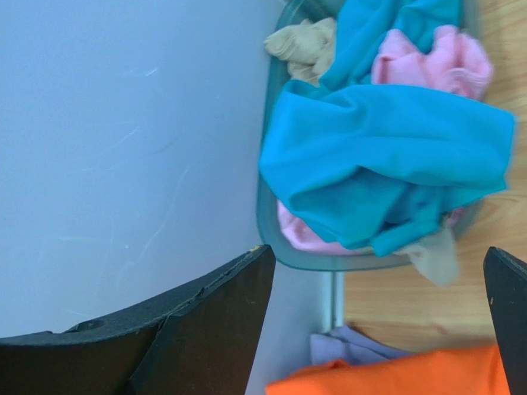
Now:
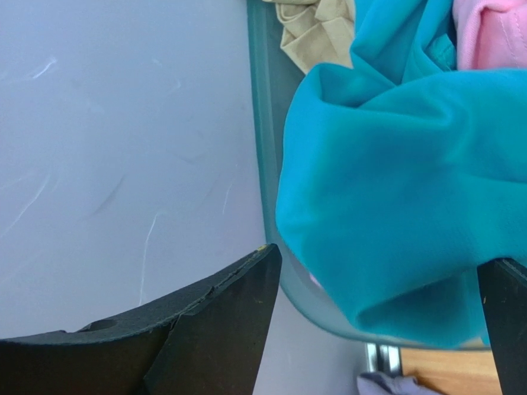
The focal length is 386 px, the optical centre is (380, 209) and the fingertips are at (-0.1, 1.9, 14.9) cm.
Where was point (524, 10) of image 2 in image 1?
[402, 59]
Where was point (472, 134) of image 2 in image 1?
[366, 115]
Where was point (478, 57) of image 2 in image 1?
[383, 83]
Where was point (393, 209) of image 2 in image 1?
[320, 152]
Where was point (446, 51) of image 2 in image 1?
[367, 81]
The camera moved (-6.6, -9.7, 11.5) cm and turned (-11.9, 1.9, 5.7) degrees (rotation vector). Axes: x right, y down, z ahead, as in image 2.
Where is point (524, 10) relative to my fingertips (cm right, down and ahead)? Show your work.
Match in image 1: (402, 59)
Lens distortion: small
Without the rotation = (402, 59) rotated by (11.9, -1.9, -5.7) degrees = (370, -44)
Shift in x = 370 - 524 = -154 px
Pixels from centre = 370 - 380 = -10 px
Depth = (focal length * move right - pixels from centre * move ahead) / shift = (386 * (-6.6) - (-10) * 11.5) / (-154) = (-2547.6 - (-115)) / (-154) = -2432.6 / (-154) = 15.8 cm
Right of the camera = (x - centre x) * depth / focal length = (524 - 380) * 15.8 / 386 = 5.9 cm
Down from the camera = (y - centre y) * depth / focal length = (10 - 209) * 15.8 / 386 = -8.1 cm
From the fingertips = (right, down, depth) - fingertips = (5.9, -8.1, 15.8) - (-0.1, 1.9, 14.9) = (6.0, -10.0, 0.9) cm
Between the fingers? no
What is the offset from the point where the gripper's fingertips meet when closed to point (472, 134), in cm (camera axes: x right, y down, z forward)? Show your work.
Match in image 1: (366, 115)
Lens distortion: small
Without the rotation = (366, 115) rotated by (11.9, -1.9, -5.7) degrees = (337, 27)
Shift in x = 337 - 472 = -135 px
Pixels from centre = 337 - 380 = -43 px
Depth = (focal length * move right - pixels from centre * move ahead) / shift = (386 * (-6.6) - (-43) * 11.5) / (-135) = (-2547.6 - (-494.5)) / (-135) = -2053.1 / (-135) = 15.2 cm
Right of the camera = (x - centre x) * depth / focal length = (472 - 380) * 15.2 / 386 = 3.6 cm
Down from the camera = (y - centre y) * depth / focal length = (134 - 209) * 15.2 / 386 = -3.0 cm
From the fingertips = (right, down, depth) - fingertips = (3.6, -3.0, 15.2) - (-0.1, 1.9, 14.9) = (3.7, -4.9, 0.3) cm
Between the fingers? no
